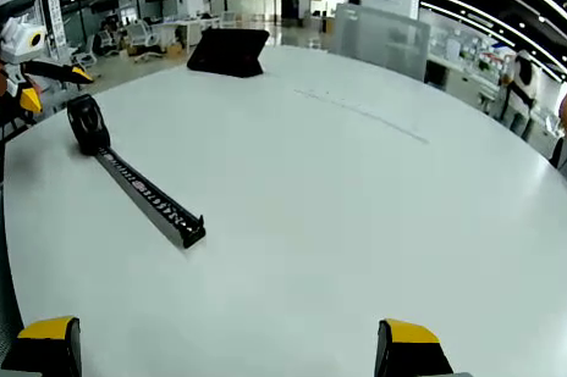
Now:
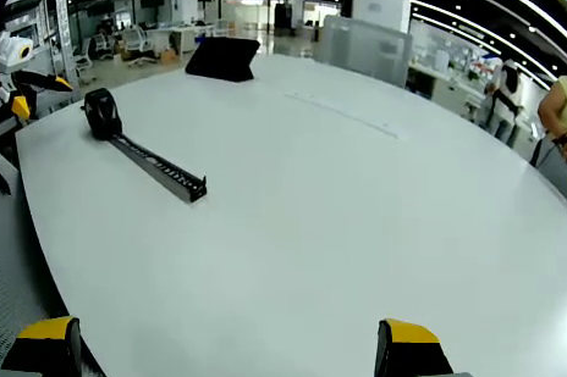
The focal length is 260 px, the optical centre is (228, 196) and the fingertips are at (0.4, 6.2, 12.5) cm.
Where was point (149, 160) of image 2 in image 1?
[136, 185]
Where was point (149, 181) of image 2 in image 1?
[136, 210]
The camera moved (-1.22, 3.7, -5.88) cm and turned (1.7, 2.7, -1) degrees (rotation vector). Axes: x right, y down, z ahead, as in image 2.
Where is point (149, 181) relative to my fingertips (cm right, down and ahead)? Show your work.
In image 1: (136, 210)
Lens distortion: small
Without the rotation = (136, 210) rotated by (-1.7, -2.7, 1) degrees = (121, 216)
Parallax in y = 216 - 181 = 35 px
Pixels from centre = 216 - 196 = 20 px
Depth = (focal length × move down - pixels from centre × move ahead) / parallax = (260 × 3.7 - 20 × (-5.88)) / 35 = (962 - (-117.6)) / 35 = 1079.6 / 35 = 30.8 cm
Right of the camera ≈ -9.7 cm
Down from the camera ≈ -1.9 cm
Offset = (right, down, depth) - fingertips = (-9.7, -1.9, 30.8) - (0.4, 6.2, 12.5) = (-10.1, -8.1, 18.3) cm
Between the fingers? no
